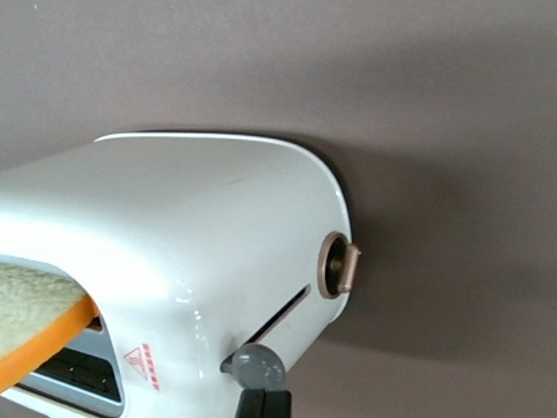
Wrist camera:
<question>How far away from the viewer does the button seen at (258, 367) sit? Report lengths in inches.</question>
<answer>8.3</answer>
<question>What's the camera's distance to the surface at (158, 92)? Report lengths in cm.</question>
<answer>37.8</answer>
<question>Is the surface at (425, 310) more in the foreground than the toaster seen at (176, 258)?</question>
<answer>nope</answer>
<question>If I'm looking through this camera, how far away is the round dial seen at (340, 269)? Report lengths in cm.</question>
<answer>29.8</answer>
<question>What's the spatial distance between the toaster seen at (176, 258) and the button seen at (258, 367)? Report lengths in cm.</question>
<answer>5.6</answer>
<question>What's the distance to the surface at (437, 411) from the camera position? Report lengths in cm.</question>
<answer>35.0</answer>
